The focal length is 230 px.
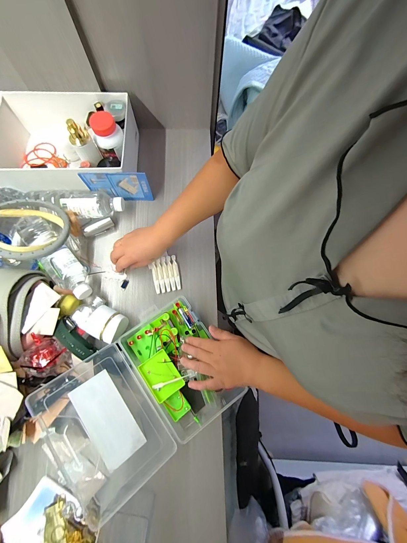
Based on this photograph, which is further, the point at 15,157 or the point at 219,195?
the point at 15,157

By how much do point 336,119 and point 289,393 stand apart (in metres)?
0.365

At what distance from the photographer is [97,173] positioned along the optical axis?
485 mm

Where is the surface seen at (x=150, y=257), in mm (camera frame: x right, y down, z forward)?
(-110, -28, 480)

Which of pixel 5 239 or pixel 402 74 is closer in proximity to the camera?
pixel 402 74

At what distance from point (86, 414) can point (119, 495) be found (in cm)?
13.6

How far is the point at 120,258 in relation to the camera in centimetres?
48.7

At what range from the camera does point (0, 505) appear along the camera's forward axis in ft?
1.357

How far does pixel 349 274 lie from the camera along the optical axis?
0.646 ft

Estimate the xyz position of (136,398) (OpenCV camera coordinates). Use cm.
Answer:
(-13.7, 25.9, 47.4)

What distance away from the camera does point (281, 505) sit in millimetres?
750

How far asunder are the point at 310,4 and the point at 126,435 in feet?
6.264

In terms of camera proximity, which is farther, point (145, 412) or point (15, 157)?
point (15, 157)

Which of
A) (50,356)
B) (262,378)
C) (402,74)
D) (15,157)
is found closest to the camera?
(402,74)

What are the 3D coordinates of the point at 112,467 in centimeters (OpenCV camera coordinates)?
(-15.2, 32.6, 38.5)

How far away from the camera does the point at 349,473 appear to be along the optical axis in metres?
0.797

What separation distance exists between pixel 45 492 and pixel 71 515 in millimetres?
64

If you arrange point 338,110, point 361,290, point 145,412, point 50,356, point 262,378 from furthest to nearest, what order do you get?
1. point 145,412
2. point 50,356
3. point 262,378
4. point 361,290
5. point 338,110

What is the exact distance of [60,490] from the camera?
42.5 cm

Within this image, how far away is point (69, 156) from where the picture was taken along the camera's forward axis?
546 millimetres

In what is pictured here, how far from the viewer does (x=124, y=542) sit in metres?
0.404

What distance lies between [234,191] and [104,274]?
0.378m

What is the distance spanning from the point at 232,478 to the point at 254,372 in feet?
2.186
